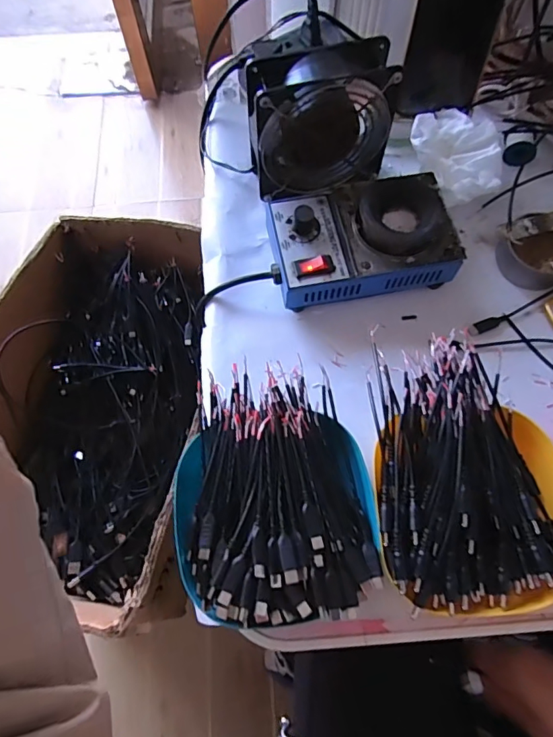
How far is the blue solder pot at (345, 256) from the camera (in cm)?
41.7
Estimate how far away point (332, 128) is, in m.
0.40
